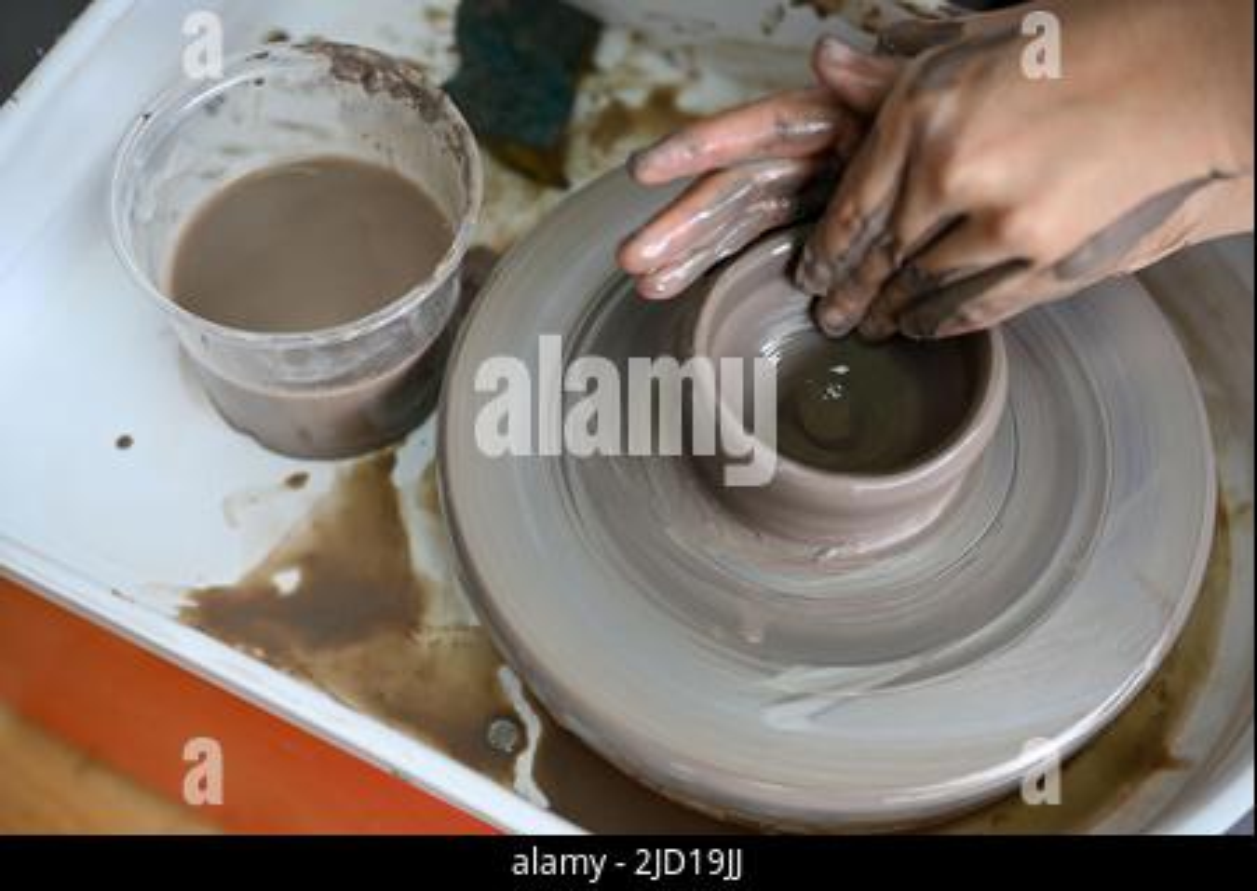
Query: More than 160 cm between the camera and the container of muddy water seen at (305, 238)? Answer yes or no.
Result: No.
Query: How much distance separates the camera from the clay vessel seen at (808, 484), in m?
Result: 0.655
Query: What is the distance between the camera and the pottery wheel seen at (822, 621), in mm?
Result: 686
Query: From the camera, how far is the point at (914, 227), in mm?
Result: 644
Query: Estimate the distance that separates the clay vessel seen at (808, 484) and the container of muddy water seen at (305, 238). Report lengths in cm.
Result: 23.1
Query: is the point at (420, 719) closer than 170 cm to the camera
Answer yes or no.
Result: Yes.
